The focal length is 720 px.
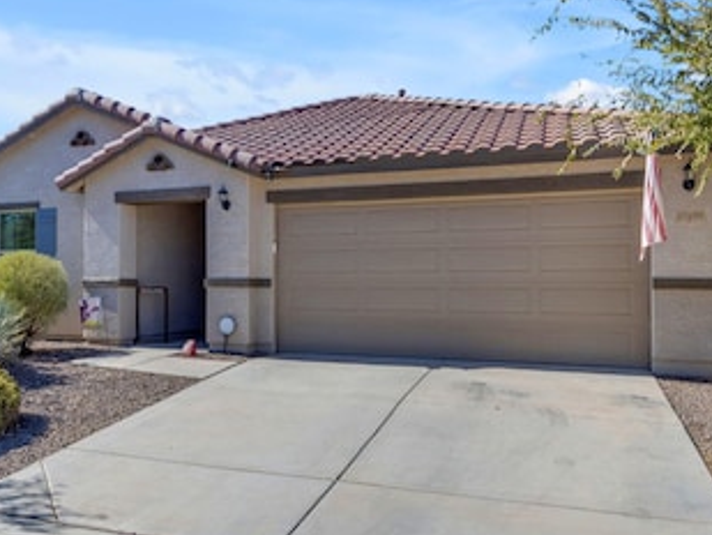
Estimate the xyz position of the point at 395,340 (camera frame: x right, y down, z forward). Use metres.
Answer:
(0.57, 1.14, 11.49)

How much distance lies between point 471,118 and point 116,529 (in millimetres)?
10672

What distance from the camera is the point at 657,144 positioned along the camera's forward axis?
7.50m

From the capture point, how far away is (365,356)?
11547 millimetres

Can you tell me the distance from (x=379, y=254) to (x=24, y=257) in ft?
19.9

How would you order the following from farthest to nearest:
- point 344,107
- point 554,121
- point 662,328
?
point 344,107, point 554,121, point 662,328

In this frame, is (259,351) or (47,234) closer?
(259,351)

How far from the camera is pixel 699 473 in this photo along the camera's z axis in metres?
6.21

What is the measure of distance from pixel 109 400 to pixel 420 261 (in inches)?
207

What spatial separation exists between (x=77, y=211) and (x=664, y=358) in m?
10.9

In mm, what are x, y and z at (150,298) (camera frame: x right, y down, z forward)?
(-4033, 604, 13737)

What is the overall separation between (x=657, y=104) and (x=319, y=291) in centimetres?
628

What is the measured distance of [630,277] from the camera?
1057 centimetres

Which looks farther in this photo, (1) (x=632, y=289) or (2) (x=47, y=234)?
(2) (x=47, y=234)

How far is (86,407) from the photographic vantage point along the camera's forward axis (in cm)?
802

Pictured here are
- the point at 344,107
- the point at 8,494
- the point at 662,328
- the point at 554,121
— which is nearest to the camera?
the point at 8,494

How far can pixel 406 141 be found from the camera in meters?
12.1

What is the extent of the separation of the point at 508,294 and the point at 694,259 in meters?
2.47

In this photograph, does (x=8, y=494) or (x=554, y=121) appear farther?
(x=554, y=121)

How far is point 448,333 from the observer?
11241 mm

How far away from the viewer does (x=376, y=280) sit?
38.1ft

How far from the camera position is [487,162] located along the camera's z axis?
1088cm

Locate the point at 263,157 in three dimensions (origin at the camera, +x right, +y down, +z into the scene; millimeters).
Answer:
(-1598, -1853, 12126)
